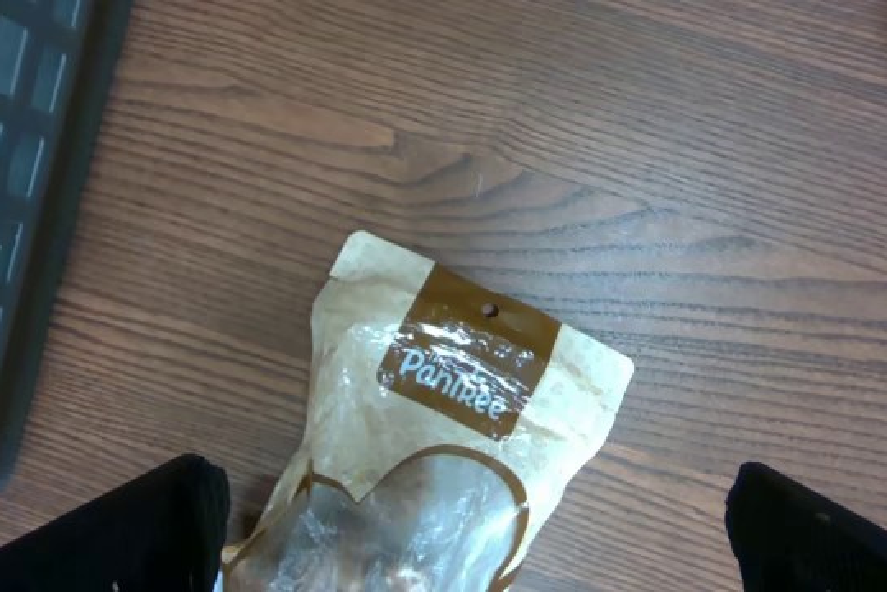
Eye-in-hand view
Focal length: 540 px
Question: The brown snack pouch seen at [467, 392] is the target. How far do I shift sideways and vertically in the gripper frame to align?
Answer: Left 2 mm; down 78 mm.

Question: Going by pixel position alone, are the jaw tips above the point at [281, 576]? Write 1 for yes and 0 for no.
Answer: 1.

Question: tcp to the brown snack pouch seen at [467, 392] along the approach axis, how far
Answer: Approx. 135 mm.

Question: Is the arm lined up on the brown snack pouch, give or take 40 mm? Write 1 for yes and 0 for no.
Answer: 0

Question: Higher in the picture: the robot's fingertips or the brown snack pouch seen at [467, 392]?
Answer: The brown snack pouch seen at [467, 392].

